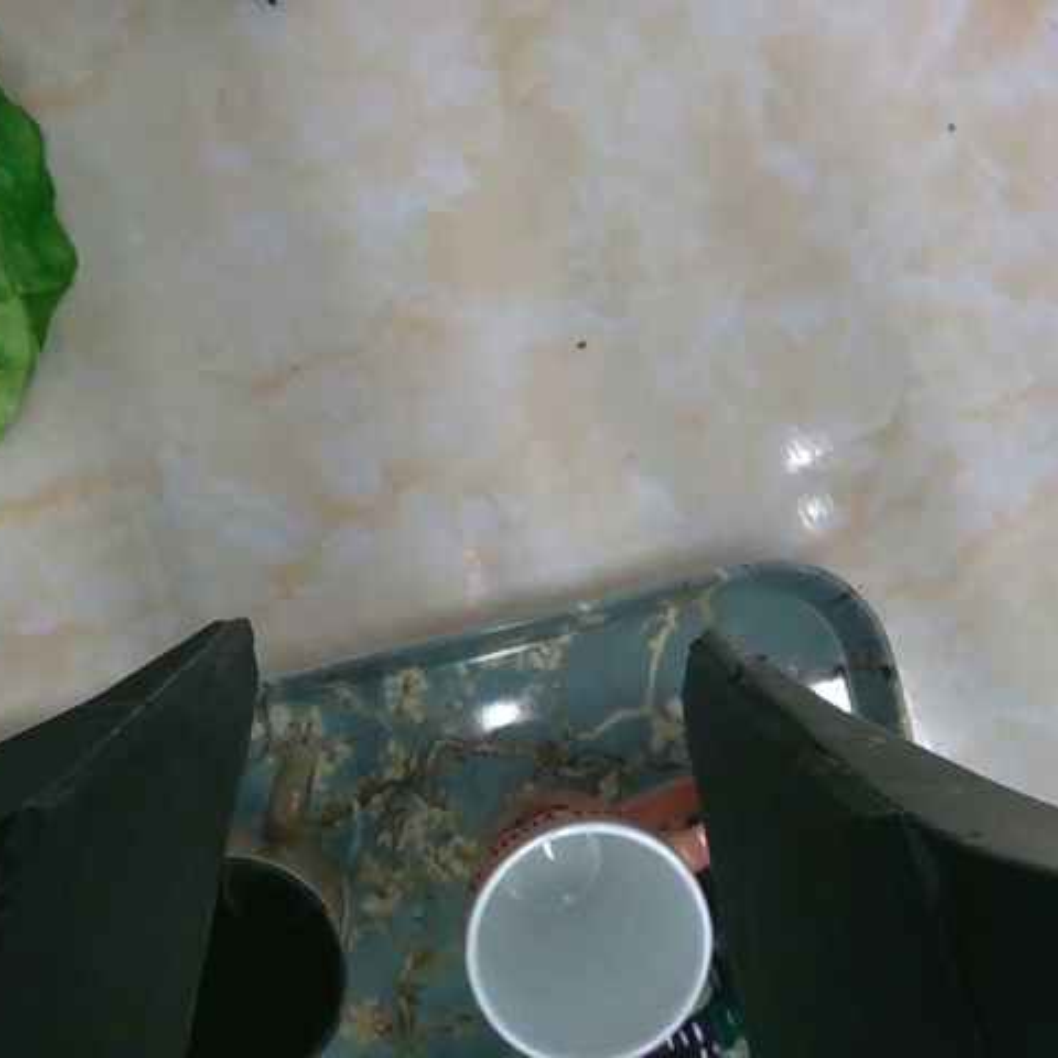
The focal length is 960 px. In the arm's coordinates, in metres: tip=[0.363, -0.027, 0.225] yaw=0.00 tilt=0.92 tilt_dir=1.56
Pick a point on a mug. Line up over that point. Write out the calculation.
Mug: at (591, 913)
Spot straight below the gripper: (450, 610)
Error right in the image ~ 0.041 m
Error up in the image ~ -0.087 m
Image right, in the arm's axes = (cos(yaw), sin(yaw)) = (cos(0.00), sin(0.00)) = (1.000, 0.000)
Image up, in the arm's axes = (-sin(yaw), cos(yaw)) = (0.000, 1.000)
Move = error right * image right + error up * image up = 0.041 * (1.000, 0.000) + (-0.087) * (0.000, 1.000) = (0.041, -0.087) m
New position = tip + move = (0.363, -0.027) + (0.041, -0.087) = (0.404, -0.114) m
Length of the move = sqrt(0.041**2 + (-0.087)**2) = 0.096 m
Already lined up (within 0.02 m)? 0.096 >= 0.02, so no
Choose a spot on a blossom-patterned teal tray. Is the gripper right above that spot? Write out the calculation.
Blossom-patterned teal tray: at (474, 715)
Spot straight below the gripper: (450, 610)
Error right in the image ~ 0.009 m
Error up in the image ~ -0.038 m
Image right, in the arm's axes = (cos(yaw), sin(yaw)) = (cos(0.00), sin(0.00)) = (1.000, 0.000)
Image up, in the arm's axes = (-sin(yaw), cos(yaw)) = (0.000, 1.000)
Move = error right * image right + error up * image up = 0.009 * (1.000, 0.000) + (-0.038) * (0.000, 1.000) = (0.009, -0.038) m
New position = tip + move = (0.363, -0.027) + (0.009, -0.038) = (0.372, -0.065) m
Length of the move = sqrt(0.009**2 + (-0.038)**2) = 0.039 m
Lined up (within 0.02 m)? 0.039 >= 0.02, so no
